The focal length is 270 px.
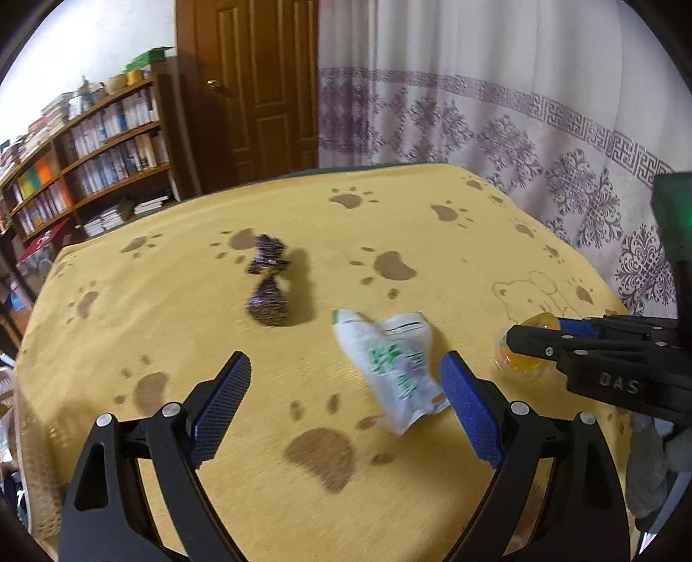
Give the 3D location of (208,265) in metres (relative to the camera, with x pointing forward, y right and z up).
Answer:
(0.256, -0.143, 0.019)

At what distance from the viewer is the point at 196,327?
0.660 feet

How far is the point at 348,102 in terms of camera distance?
102.7cm

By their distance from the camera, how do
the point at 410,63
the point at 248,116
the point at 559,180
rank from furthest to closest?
the point at 248,116 → the point at 410,63 → the point at 559,180

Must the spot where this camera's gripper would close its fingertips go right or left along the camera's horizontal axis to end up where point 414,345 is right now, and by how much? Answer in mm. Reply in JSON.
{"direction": "right", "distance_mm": 44}

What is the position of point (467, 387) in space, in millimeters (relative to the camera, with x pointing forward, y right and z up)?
(85, 46, -38)

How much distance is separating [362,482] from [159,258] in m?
0.31

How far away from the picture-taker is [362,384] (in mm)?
173

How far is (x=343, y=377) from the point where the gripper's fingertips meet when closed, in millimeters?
56

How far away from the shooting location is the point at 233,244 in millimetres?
280

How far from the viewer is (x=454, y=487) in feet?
0.39

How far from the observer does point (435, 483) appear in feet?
0.40

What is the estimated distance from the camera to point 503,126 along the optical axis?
0.46 metres

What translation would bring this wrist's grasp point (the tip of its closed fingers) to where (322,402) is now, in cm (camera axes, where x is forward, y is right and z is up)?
(3.3, -1.4, -4.4)

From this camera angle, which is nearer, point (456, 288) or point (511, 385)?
point (511, 385)

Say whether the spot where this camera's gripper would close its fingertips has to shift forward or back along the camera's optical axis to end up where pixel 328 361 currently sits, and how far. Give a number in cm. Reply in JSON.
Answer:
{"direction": "forward", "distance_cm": 5.6}

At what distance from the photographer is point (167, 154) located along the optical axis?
1.05 meters

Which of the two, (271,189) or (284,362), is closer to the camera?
(284,362)

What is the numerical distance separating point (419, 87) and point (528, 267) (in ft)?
2.26

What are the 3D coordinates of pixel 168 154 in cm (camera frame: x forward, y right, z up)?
(105.5, -91.8, 67.6)

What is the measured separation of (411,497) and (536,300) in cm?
22.3

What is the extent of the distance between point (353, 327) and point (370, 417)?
0.06 m

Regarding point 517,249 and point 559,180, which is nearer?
point 517,249

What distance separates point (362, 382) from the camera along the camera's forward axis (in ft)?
0.57

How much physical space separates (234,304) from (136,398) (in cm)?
12.4

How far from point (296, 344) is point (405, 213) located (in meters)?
0.22

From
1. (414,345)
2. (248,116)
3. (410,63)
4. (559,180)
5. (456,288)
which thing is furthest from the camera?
(248,116)
